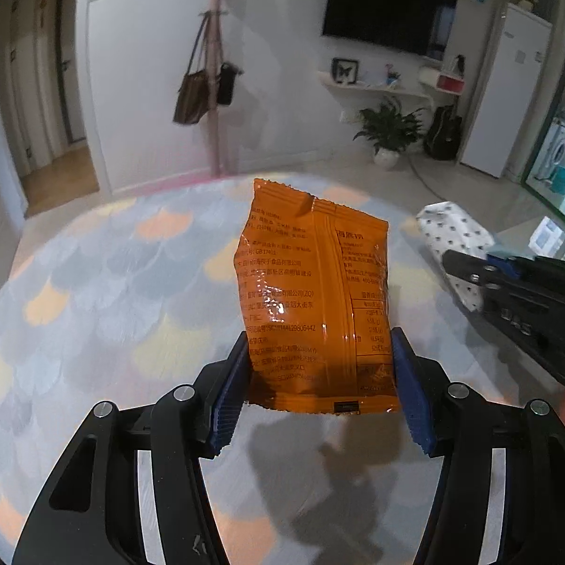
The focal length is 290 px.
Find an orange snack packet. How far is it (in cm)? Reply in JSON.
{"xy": [316, 301], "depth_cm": 10.9}
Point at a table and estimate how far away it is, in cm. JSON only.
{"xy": [86, 292], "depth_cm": 18.8}
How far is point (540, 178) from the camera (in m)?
2.73
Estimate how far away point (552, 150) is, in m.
2.53
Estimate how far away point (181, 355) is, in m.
0.17
